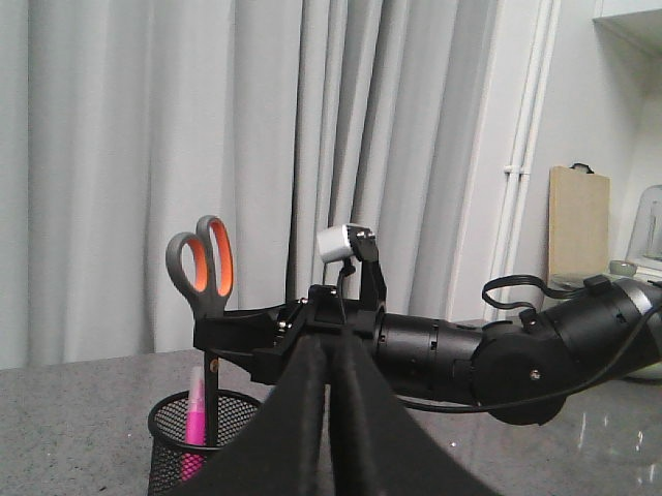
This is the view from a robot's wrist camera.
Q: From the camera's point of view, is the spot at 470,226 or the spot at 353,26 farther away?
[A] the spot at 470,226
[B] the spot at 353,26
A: A
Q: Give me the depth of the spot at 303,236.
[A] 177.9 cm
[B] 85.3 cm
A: B
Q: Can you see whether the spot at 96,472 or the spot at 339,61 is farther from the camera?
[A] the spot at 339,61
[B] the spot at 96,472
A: A
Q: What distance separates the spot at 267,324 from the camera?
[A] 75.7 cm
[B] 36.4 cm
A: B
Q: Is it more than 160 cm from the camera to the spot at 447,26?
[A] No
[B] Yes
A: A
